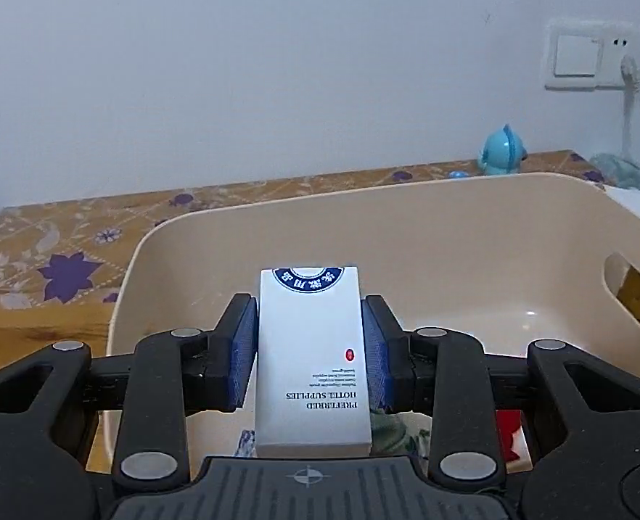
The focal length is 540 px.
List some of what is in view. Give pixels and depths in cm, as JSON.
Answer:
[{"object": "beige bin", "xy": [586, 225], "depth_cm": 34.2}]

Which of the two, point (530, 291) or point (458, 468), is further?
point (530, 291)

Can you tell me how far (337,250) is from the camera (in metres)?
0.353

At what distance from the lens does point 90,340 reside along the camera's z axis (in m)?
0.396

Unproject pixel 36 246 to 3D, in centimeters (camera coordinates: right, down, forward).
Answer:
(-29.2, -0.6, 50.8)

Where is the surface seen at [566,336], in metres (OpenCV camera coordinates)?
(0.183, 0.062, 0.374)

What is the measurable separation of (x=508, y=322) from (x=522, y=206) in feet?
0.304

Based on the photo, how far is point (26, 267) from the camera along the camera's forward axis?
47.6cm

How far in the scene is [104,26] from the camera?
0.489 meters

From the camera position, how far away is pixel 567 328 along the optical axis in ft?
1.231

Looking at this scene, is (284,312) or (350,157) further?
(350,157)

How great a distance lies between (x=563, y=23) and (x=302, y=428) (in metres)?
0.639

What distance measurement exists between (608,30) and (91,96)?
646 mm

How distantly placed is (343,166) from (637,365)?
418 millimetres

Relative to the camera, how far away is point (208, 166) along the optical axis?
60.0cm

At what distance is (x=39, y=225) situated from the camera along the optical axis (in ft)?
1.777

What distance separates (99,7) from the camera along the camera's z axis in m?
0.477

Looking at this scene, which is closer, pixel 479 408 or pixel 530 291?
pixel 479 408
